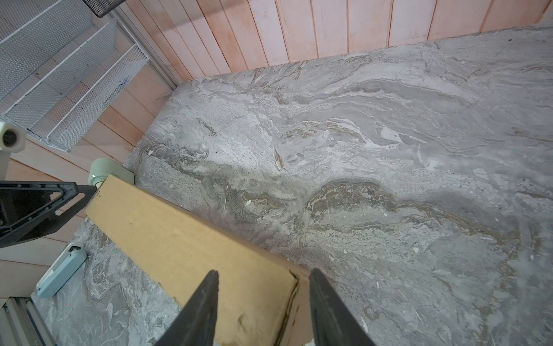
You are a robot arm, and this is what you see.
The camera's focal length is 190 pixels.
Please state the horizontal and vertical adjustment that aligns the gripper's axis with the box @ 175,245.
0.071 m left, then 0.039 m down.

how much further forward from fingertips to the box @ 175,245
0.057 m.

